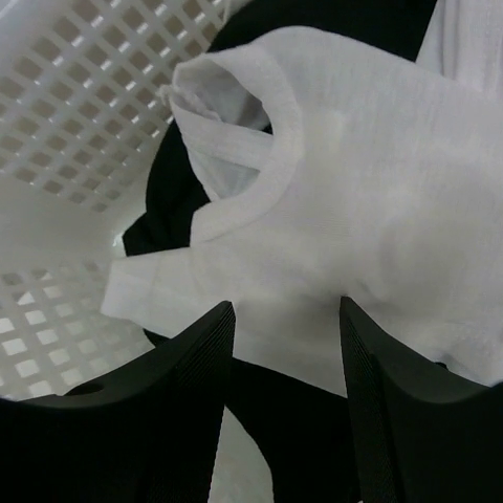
[request] Relative to the hand, does the white garment at 406,196 fall on the left or right?
[reply] right
[request] The white basket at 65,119: still ahead of the fingertips after they advance 0.2 m in the direction they face? Answer yes or no.
[reply] no
[request] What is the distance between the camera and the black garment at 296,421? No need to be exact.
[reply] 0.18 m
